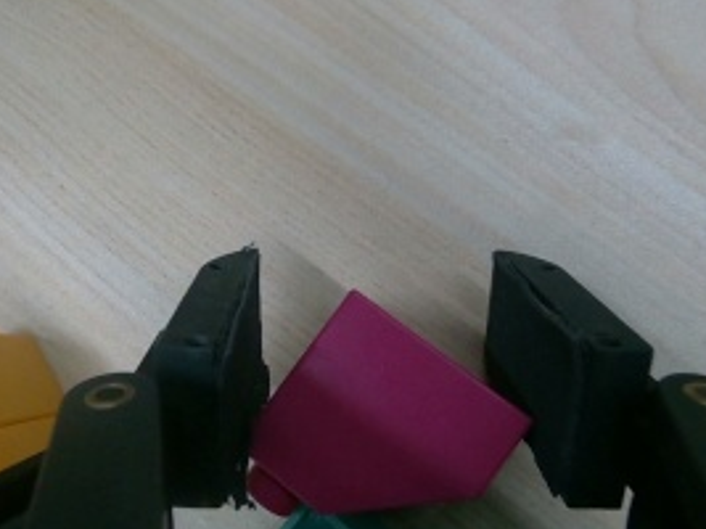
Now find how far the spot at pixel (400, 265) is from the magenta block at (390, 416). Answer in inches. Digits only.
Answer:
2
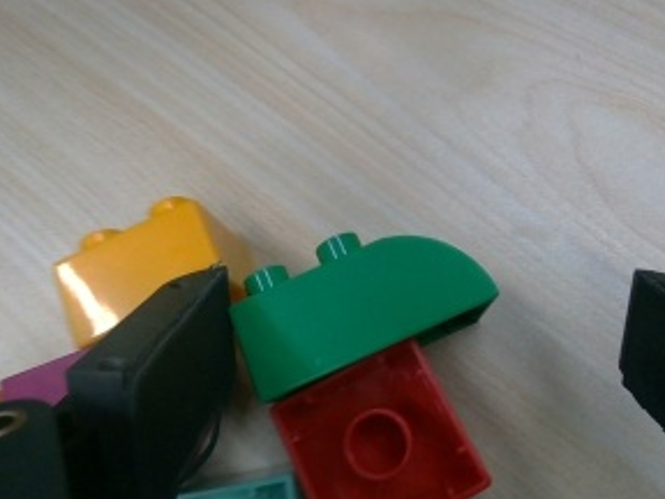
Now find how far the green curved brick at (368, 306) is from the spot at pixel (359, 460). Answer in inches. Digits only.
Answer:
1
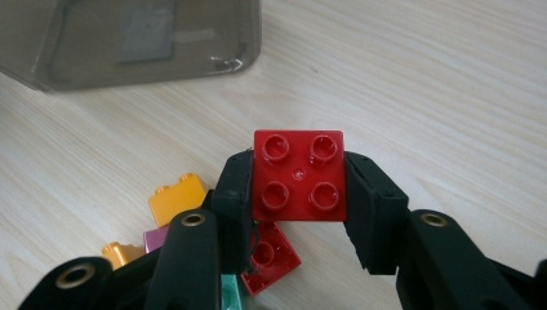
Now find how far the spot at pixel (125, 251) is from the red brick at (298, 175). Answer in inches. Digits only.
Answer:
5
